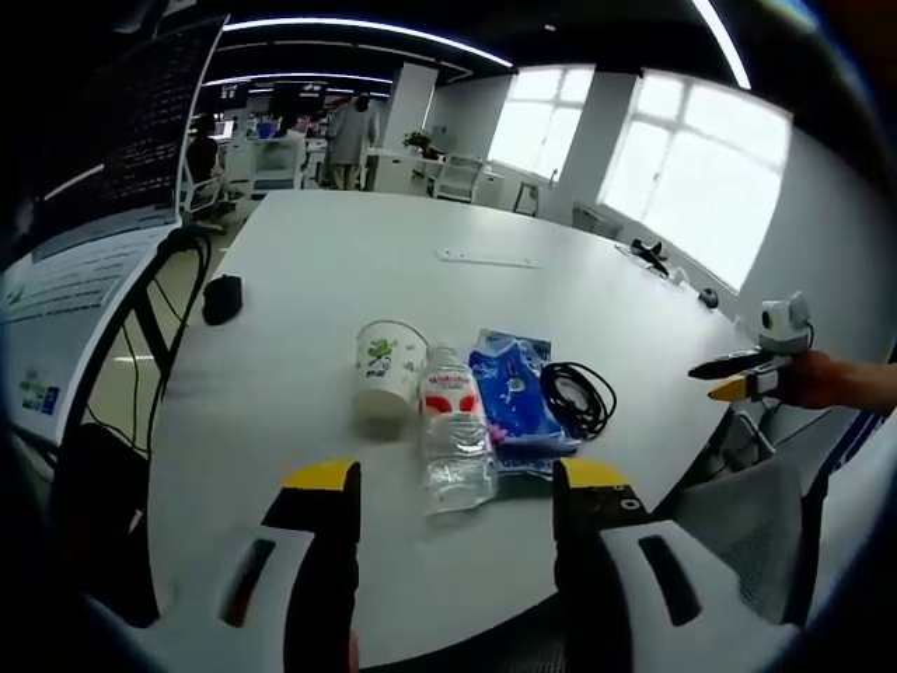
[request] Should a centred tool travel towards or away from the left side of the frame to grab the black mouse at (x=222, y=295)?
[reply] Towards
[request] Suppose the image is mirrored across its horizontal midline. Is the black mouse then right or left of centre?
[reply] Left
